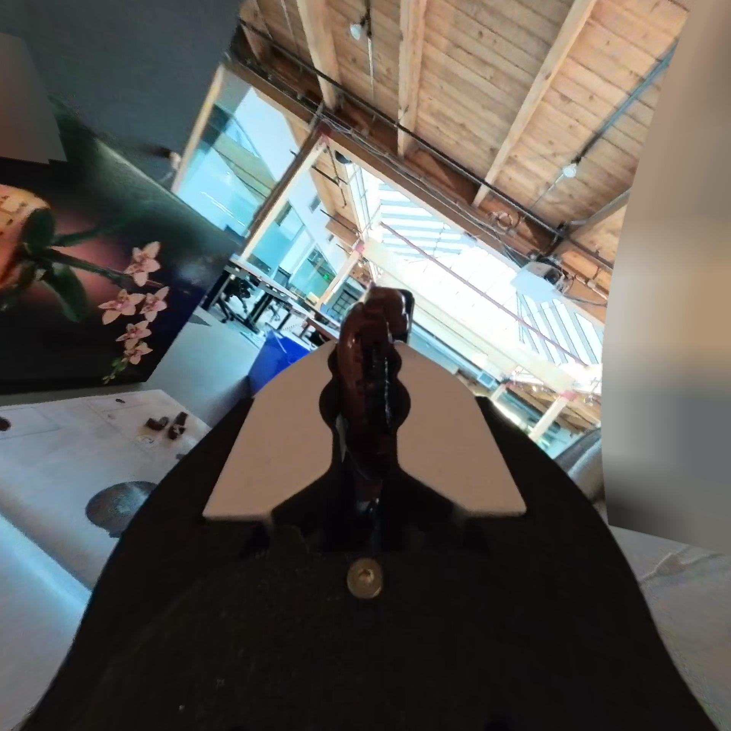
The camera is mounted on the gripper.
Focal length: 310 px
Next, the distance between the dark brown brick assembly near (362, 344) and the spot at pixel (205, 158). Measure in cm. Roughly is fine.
approximately 591cm
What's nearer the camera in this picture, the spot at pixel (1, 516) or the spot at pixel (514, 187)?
the spot at pixel (1, 516)
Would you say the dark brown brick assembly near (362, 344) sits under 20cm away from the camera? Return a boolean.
true
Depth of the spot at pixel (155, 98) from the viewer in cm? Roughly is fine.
approximately 31cm
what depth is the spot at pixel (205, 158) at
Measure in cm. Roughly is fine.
approximately 456cm
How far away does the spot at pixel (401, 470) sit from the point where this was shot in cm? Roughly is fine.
approximately 7cm
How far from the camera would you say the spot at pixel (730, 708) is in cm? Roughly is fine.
approximately 13cm
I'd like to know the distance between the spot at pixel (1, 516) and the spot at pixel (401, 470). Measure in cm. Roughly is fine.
approximately 22cm
